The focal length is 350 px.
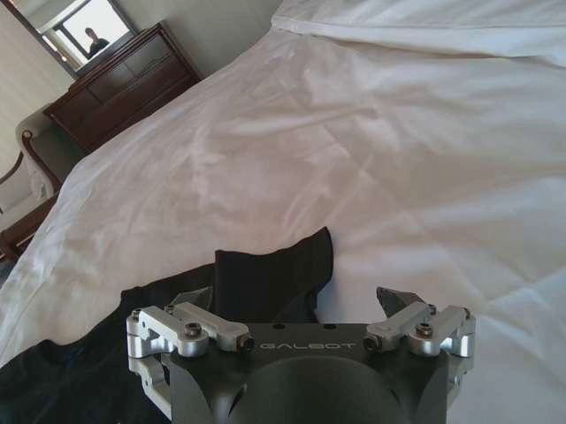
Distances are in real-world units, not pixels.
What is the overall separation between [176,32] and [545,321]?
11.376 ft

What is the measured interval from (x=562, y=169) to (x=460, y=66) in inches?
8.57

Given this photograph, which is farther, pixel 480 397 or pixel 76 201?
pixel 76 201

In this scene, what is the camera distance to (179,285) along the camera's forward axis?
469 mm

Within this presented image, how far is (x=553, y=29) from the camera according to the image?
331 millimetres

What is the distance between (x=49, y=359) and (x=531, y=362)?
0.563m

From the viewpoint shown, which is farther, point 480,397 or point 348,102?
point 348,102

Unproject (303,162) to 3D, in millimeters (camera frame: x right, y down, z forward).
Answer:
(38, -80, 532)

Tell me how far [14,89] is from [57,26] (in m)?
0.703

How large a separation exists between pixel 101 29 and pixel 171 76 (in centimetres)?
78.7

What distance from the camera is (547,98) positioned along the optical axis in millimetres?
327

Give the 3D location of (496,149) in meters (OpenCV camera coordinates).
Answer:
(0.207, -0.062, 0.327)

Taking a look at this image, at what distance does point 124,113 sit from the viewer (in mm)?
2861

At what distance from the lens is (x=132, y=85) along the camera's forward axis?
9.064 ft

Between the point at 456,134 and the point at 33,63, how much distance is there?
3.654 metres

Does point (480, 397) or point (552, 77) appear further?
point (552, 77)

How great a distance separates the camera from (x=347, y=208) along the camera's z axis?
38.9cm

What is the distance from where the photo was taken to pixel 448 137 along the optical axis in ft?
1.250

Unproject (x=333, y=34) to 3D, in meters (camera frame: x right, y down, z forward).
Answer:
(0.131, -0.430, 0.819)

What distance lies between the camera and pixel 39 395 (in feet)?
1.435

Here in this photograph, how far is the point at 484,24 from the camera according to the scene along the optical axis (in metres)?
0.407

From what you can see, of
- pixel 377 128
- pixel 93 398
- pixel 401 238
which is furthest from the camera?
pixel 377 128

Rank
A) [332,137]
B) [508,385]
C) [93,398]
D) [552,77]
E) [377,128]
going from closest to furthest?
[508,385] < [552,77] < [93,398] < [377,128] < [332,137]
